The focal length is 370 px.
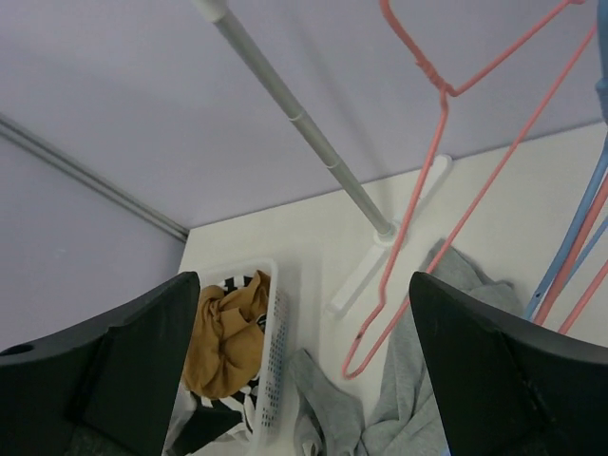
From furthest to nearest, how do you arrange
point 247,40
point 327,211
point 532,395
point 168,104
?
point 327,211, point 168,104, point 247,40, point 532,395

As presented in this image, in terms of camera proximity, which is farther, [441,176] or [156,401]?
[441,176]

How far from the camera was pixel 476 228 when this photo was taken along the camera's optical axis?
631mm

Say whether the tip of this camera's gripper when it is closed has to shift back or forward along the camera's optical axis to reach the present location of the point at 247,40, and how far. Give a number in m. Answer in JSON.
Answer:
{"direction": "forward", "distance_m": 0.210}

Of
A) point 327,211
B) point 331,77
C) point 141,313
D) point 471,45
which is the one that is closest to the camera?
point 141,313

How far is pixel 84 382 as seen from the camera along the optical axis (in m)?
0.07

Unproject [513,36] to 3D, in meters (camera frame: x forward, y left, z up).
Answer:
(0.495, -0.277, 0.264)

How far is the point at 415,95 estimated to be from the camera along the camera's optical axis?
1.952 ft

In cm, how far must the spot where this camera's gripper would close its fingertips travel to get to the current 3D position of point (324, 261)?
62.2

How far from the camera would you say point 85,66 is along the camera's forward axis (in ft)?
1.97

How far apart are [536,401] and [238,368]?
0.62 metres

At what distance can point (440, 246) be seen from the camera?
0.65m

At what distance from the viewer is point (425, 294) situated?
0.436 ft

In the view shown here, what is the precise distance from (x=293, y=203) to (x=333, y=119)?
0.29 metres

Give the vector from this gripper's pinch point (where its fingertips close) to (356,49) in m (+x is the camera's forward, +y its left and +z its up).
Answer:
(0.384, -0.072, 0.282)

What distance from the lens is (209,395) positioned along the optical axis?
1.983 feet

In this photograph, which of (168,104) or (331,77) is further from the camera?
(168,104)

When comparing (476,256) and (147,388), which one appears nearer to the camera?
(147,388)

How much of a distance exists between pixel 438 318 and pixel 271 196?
787 millimetres

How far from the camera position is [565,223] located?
56.0 centimetres

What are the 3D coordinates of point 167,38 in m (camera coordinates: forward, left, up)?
(0.543, 0.207, 0.286)

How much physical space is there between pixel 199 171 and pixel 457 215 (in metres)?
0.54

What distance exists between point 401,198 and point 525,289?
28.3cm

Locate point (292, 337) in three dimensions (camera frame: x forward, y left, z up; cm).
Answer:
(72.0, 3.0, -20.4)

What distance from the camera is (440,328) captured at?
4.64 inches

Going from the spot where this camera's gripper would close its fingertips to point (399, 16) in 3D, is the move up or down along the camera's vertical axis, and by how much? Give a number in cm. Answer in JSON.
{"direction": "up", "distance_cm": 30.4}

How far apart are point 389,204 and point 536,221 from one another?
26.1cm
